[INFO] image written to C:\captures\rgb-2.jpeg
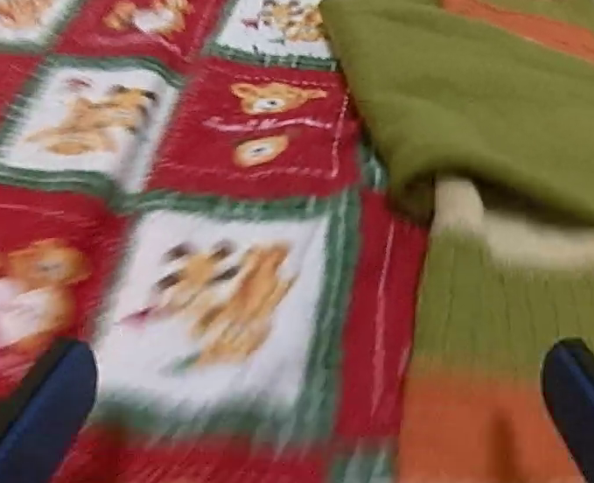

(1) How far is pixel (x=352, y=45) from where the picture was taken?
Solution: 24.3 centimeters
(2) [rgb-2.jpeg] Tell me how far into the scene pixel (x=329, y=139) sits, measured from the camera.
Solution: 22.3 centimeters
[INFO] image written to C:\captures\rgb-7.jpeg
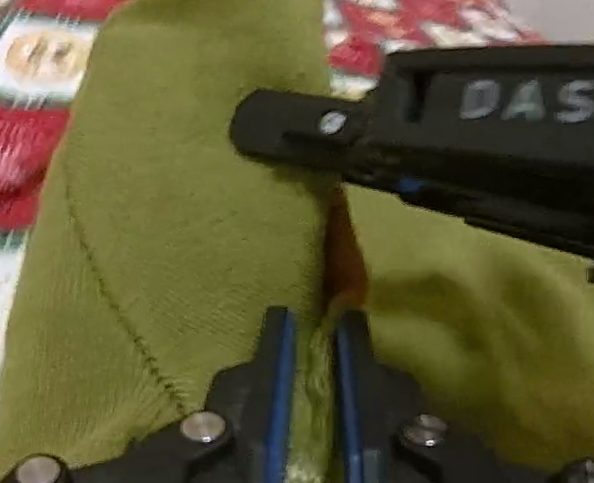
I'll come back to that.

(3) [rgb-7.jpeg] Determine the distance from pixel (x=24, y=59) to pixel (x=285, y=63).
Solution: 20.4 centimeters
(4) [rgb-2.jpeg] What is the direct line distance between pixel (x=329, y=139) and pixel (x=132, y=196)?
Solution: 8.5 centimeters
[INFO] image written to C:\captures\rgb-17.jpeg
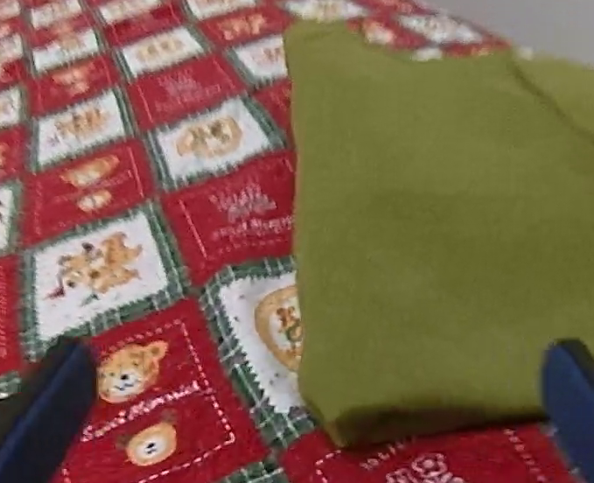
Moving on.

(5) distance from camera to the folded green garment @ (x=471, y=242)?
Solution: 20.7 centimeters
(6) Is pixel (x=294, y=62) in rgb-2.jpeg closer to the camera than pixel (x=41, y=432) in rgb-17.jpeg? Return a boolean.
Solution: false
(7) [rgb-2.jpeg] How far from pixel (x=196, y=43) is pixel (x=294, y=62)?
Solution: 5.5 centimeters
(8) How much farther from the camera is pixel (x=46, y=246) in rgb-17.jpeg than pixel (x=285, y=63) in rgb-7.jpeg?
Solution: 14.9 centimeters
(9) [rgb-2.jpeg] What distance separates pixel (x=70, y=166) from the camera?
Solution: 21.2 centimeters
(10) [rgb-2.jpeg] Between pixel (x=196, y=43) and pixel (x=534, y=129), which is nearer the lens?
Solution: pixel (x=534, y=129)
